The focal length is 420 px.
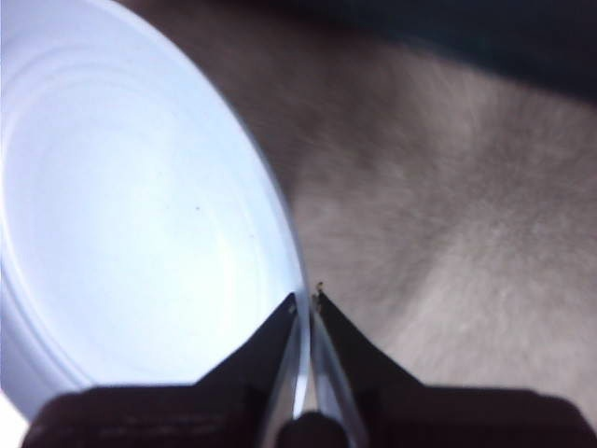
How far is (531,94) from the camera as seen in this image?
14.6 cm

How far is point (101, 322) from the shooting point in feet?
0.621

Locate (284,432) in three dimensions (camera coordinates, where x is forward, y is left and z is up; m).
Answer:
(0.067, 0.003, -0.033)

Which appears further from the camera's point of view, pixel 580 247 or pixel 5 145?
pixel 5 145

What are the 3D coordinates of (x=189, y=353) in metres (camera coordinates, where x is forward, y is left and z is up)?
(0.174, 0.048, -0.054)

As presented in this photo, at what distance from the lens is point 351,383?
8.0cm

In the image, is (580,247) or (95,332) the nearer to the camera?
(580,247)

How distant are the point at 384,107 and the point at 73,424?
14.6 cm

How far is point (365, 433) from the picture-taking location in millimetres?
69

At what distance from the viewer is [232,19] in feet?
0.595

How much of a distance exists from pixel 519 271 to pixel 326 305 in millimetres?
85

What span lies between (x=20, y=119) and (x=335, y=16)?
0.129 m

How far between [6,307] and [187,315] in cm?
9.3

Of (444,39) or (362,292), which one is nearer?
(444,39)

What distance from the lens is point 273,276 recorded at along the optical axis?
148mm

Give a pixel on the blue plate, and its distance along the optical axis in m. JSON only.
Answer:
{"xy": [140, 233], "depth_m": 0.169}

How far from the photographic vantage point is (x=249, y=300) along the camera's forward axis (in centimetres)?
15.6

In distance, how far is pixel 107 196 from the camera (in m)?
0.168
